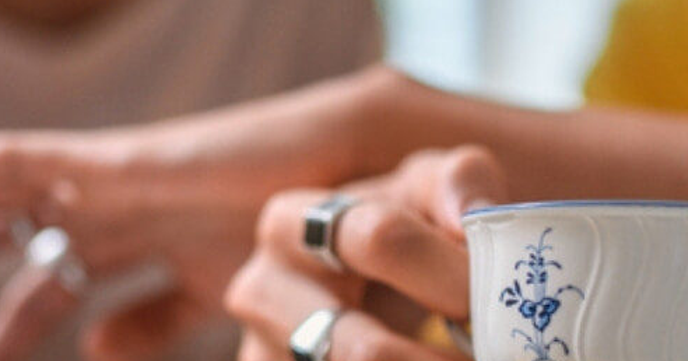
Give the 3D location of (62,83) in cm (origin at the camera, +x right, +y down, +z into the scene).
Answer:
(-16, -5, 76)

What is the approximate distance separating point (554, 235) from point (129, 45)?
1.47 feet

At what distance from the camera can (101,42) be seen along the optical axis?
2.51 feet

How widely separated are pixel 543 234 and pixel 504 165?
0.15 meters

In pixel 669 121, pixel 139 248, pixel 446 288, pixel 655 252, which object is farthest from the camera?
pixel 139 248

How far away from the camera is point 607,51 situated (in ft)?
3.08

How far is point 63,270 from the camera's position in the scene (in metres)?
0.64

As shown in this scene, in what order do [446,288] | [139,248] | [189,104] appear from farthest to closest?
[189,104] → [139,248] → [446,288]

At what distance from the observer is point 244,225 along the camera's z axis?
61cm

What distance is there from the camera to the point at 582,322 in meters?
0.38

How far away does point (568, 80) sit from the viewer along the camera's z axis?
2207 millimetres

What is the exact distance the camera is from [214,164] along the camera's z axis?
1.86ft

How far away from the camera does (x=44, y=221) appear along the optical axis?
24.2 inches

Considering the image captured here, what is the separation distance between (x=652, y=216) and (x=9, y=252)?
1.31 feet

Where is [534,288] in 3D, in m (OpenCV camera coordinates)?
(0.06, 0.03, 0.38)

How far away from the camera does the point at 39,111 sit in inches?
28.9

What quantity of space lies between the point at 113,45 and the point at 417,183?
330mm

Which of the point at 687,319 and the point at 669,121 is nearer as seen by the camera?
the point at 687,319

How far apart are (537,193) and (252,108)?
135 millimetres

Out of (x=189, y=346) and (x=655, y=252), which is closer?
(x=655, y=252)

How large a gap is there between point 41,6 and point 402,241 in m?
0.37

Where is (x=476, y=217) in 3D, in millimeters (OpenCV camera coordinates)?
(40, 11, 403)

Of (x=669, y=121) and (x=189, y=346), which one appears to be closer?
(x=669, y=121)
